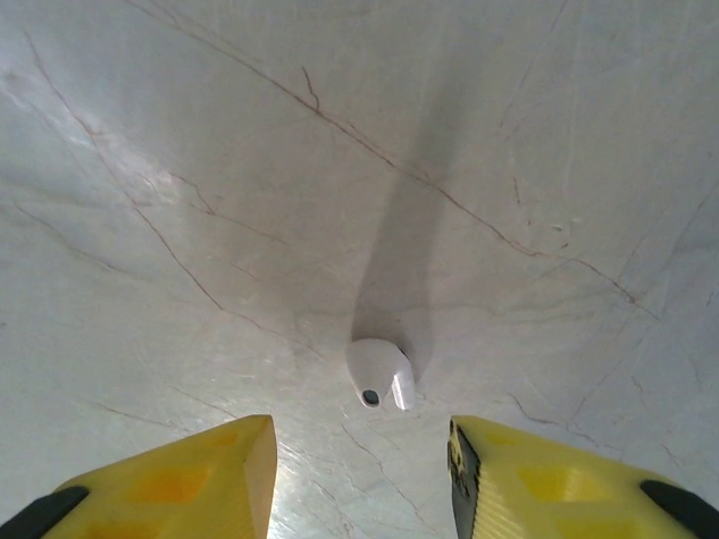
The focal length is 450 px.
Query: Given the spot at (x=651, y=384) and the spot at (x=67, y=207), return the one closer to the camera.
Result: The spot at (x=67, y=207)
Query: Given the spot at (x=376, y=403) and the spot at (x=671, y=381), return the one closer to the camera.
Result: The spot at (x=376, y=403)
Query: Given the spot at (x=240, y=22) and the spot at (x=531, y=329), return the one closer to the camera.
Result: The spot at (x=240, y=22)
Query: What depth does the camera see the spot at (x=607, y=516) at?
Result: 5.7 centimetres
